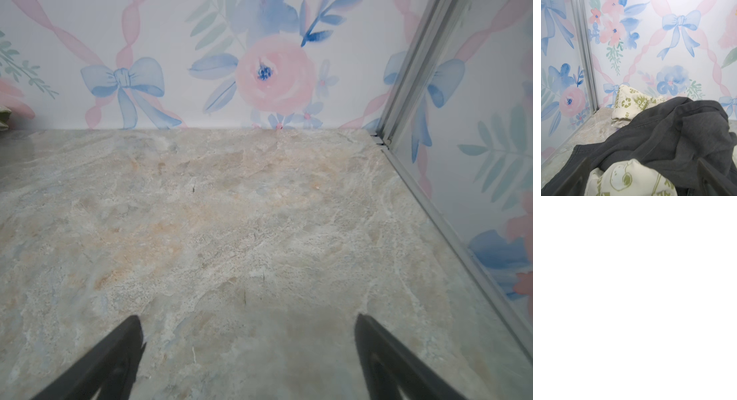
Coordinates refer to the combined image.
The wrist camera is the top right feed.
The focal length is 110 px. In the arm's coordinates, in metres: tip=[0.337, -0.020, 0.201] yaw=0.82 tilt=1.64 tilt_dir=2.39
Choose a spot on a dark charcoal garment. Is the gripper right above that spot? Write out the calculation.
Dark charcoal garment: pixel (674, 132)
Where the gripper would land: (640, 190)
Offset right in the image ≈ 0.064 m
Offset up in the image ≈ 0.099 m
Image right, in the arm's axes = (cos(yaw), sin(yaw)) = (cos(0.82), sin(0.82)) = (0.682, 0.731)
Image up, in the arm's axes = (-sin(yaw), cos(yaw)) = (-0.731, 0.682)
Move = offset right × image right + offset up × image up = 0.064 × (0.682, 0.731) + 0.099 × (-0.731, 0.682) = (-0.029, 0.114) m
Target = tip + move = (0.337, -0.020) + (-0.029, 0.114) = (0.308, 0.094) m
Length of the move = √((-0.029)² + 0.114²) = 0.118 m
Lined up (within 0.02 m)? 0.118 ≥ 0.02, so no
